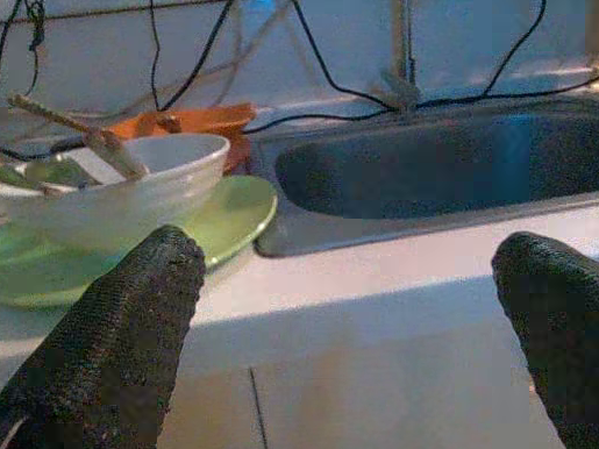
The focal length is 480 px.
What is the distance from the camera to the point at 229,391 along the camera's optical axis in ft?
0.939

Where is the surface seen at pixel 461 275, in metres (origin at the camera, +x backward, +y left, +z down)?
(-0.275, -0.095, 0.030)

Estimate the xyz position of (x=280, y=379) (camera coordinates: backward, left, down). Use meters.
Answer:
(-0.287, 0.011, 0.095)

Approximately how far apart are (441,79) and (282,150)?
322mm

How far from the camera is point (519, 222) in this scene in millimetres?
328

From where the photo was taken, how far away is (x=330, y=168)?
673mm

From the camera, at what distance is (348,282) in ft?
0.928

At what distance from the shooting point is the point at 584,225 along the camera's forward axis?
31.4 centimetres

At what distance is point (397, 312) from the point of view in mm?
271

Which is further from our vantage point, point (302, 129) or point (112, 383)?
point (302, 129)

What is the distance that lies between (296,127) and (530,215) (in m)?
0.452

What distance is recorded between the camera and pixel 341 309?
26.7 centimetres

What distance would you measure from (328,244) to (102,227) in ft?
0.476

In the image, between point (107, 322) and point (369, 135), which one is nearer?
point (107, 322)

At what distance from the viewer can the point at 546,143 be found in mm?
665

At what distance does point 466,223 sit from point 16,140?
66.0cm

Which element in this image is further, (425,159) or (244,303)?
(425,159)

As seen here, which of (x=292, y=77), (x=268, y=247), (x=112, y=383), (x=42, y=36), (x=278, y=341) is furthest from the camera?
(x=292, y=77)

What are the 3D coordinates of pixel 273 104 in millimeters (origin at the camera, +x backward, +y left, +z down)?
(-735, 40, -188)

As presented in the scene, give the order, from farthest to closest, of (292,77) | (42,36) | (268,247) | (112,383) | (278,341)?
(292,77) > (42,36) > (268,247) > (278,341) > (112,383)

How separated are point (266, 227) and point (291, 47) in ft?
1.393

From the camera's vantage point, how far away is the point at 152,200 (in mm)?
282

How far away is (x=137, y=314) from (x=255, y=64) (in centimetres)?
67.9
